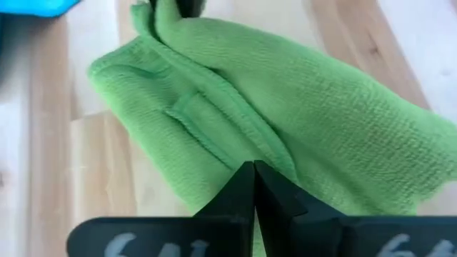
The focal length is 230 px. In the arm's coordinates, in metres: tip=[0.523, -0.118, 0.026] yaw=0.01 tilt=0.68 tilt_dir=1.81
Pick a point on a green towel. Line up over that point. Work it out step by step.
Green towel: pixel (226, 96)
Where the gripper would land: (255, 176)
Error right in the picture ~ -0.013 m
Error up in the picture ~ 0.041 m
Picture right, in the arm's axes = (cos(yaw), sin(yaw)) = (cos(0.01), sin(0.01)) = (1.000, 0.010)
Picture up, in the arm's axes = (-sin(yaw), cos(yaw)) = (-0.010, 1.000)
Move = error right * picture right + error up * picture up = -0.013 * (1.000, 0.010) + 0.041 * (-0.010, 1.000) = (-0.013, 0.041) m
Goal = tip + move = (0.523, -0.118) + (-0.013, 0.041) = (0.510, -0.077) m
Distance to move = sqrt((-0.013)**2 + 0.041**2) = 0.043 m
Lined up before the move (within 0.02 m)? 0.043 >= 0.02, so no
